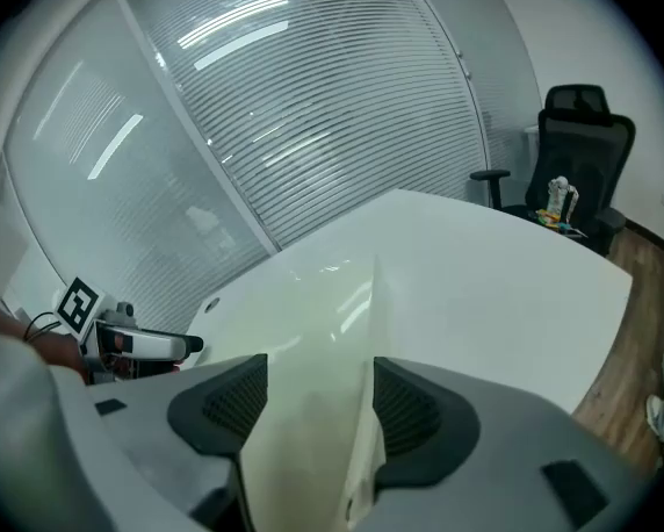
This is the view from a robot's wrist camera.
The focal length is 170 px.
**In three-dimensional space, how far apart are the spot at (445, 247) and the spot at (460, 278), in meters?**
0.067 metres

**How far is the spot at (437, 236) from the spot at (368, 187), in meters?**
0.376 metres

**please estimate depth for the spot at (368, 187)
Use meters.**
0.573 metres

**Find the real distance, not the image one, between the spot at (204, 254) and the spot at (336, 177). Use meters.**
0.513 metres

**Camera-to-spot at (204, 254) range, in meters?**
0.514 metres

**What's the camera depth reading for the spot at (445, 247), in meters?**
0.243 metres

